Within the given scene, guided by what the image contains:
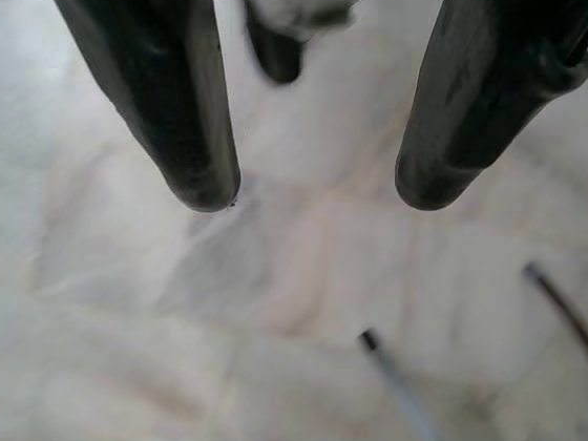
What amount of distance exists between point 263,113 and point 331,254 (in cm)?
23.3

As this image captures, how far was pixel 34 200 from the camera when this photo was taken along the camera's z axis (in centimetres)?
57.9

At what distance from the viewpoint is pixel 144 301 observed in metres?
0.621

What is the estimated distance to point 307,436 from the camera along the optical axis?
2.373 feet

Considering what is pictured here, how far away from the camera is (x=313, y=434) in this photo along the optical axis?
0.724 metres

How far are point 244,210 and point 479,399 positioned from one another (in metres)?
0.552

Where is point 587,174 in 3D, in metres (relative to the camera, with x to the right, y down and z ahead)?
(0.542, -0.085, 0.746)

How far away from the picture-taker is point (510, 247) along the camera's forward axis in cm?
72.7

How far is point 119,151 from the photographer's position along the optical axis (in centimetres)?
58.7

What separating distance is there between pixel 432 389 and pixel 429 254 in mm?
249

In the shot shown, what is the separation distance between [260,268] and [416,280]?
10.32 inches

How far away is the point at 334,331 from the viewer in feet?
2.220

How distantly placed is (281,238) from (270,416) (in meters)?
0.315

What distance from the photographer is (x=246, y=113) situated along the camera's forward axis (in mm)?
600

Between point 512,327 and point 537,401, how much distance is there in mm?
160

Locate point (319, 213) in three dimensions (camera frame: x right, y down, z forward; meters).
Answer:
(0.039, -0.010, 0.632)

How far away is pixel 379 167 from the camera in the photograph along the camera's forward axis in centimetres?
63.6

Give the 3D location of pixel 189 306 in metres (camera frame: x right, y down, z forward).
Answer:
(-0.156, 0.128, 0.630)
